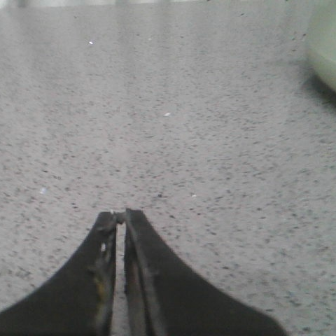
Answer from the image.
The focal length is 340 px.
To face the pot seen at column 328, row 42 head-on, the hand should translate 15 cm right and 6 cm up.
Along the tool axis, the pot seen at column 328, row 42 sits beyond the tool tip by 16 cm.
